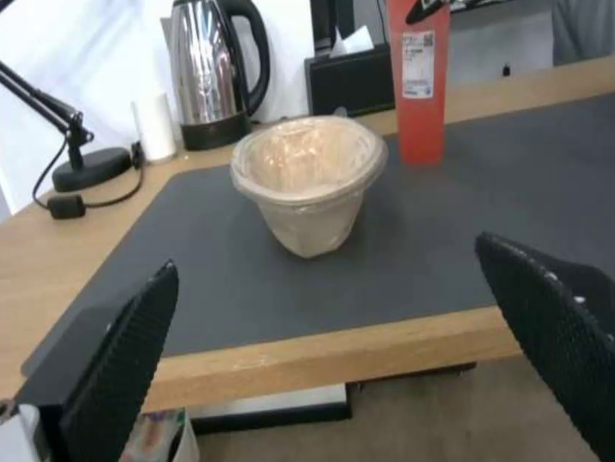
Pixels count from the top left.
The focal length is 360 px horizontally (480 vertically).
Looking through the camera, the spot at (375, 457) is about 114 centimeters away.
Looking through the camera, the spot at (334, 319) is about 27 centimeters away.
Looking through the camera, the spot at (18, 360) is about 29 centimeters away.
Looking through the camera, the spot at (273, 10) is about 80 centimeters away.
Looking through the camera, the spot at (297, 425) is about 127 centimeters away.
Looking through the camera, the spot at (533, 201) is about 37 centimeters away.
